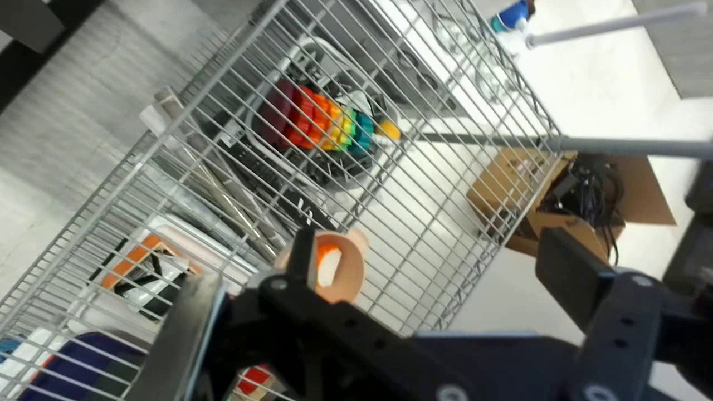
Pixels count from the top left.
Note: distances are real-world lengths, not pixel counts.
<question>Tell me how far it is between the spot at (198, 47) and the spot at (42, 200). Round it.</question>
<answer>about 54 centimeters</answer>
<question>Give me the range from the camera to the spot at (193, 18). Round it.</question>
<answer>about 107 centimeters</answer>
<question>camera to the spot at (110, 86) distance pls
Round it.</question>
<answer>about 101 centimeters</answer>
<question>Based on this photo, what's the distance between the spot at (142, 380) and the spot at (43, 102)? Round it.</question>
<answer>about 115 centimeters</answer>
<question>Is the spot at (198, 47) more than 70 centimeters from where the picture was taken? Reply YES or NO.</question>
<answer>YES</answer>
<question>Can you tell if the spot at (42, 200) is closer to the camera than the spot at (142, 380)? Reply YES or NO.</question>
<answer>NO</answer>
